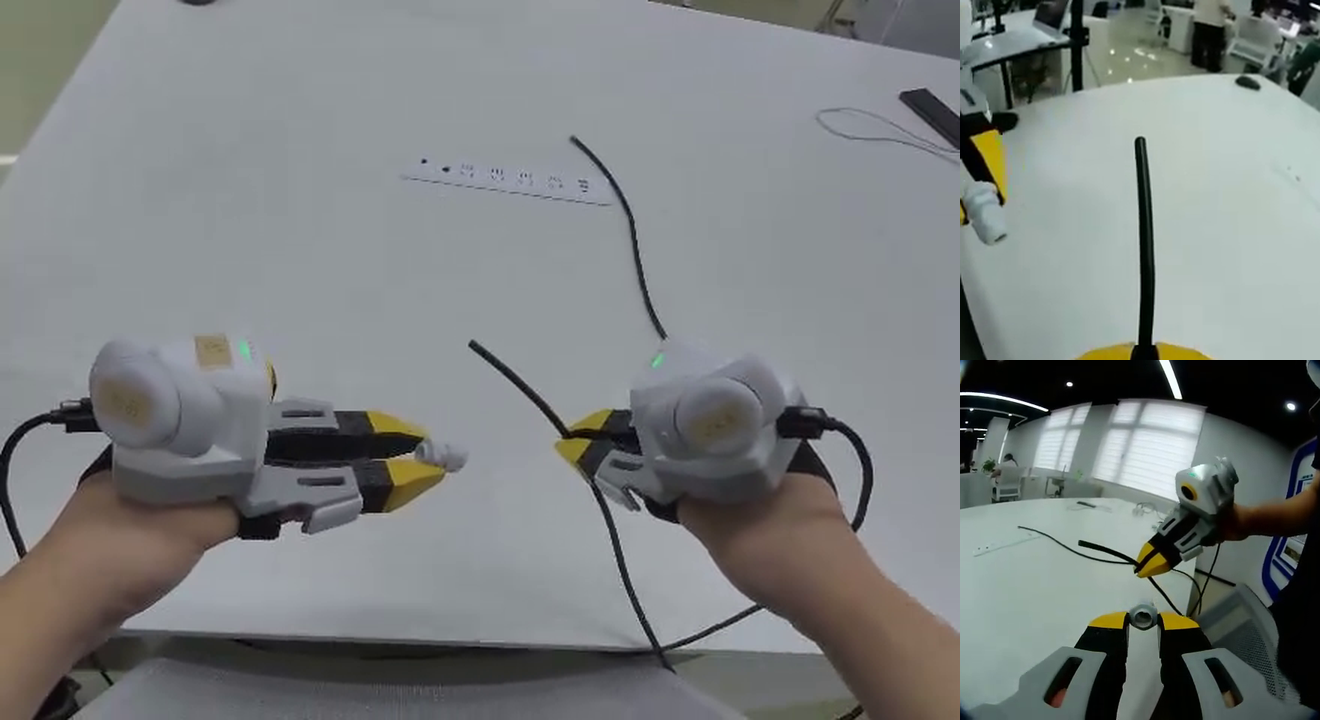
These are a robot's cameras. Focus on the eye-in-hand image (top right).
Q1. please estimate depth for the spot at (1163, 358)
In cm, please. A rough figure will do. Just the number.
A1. 8

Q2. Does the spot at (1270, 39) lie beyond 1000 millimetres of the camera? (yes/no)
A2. yes

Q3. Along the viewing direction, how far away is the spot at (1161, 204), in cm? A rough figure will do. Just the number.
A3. 39

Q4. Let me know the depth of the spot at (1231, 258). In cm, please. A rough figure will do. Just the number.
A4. 33

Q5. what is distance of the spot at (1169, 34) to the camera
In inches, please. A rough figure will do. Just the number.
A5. 156

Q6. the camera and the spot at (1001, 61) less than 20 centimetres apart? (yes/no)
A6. no

